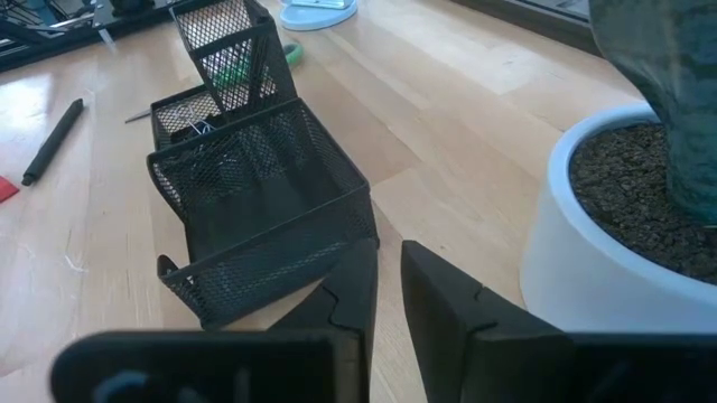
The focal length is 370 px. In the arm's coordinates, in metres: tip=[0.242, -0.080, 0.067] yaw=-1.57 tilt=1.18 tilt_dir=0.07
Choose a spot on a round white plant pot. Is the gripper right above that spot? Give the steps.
Round white plant pot: at (596, 289)
Spot straight below the gripper: (411, 371)
Offset right in the image ≈ 0.067 m
Offset up in the image ≈ 0.003 m
Image right, in the arm's axes = (cos(yaw), sin(yaw)) = (cos(-1.57), sin(-1.57)) = (0.001, -1.000)
Image up, in the arm's axes = (-sin(yaw), cos(yaw)) = (1.000, 0.001)
Move = offset right · image right + offset up · image up = 0.067 · (0.001, -1.000) + 0.003 · (1.000, 0.001) = (0.003, -0.067) m
Target = tip + move = (0.242, -0.080) + (0.003, -0.067) = (0.245, -0.147) m
Distance to move = √(0.003² + (-0.067)²) = 0.067 m
Lined up (within 0.02 m)? 0.067 ≥ 0.02, so no
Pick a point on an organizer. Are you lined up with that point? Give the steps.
Organizer: at (260, 183)
Spot straight below the gripper: (411, 371)
Offset right in the image ≈ -0.094 m
Offset up in the image ≈ 0.134 m
Image right, in the arm's axes = (cos(yaw), sin(yaw)) = (cos(-1.57), sin(-1.57)) = (0.001, -1.000)
Image up, in the arm's axes = (-sin(yaw), cos(yaw)) = (1.000, 0.001)
Move = offset right · image right + offset up · image up = -0.094 · (0.001, -1.000) + 0.134 · (1.000, 0.001) = (0.134, 0.094) m
Target = tip + move = (0.242, -0.080) + (0.134, 0.094) = (0.376, 0.014) m
Distance to move = √(0.134² + 0.094²) = 0.164 m
Lined up (within 0.02 m)? 0.164 ≥ 0.02, so no
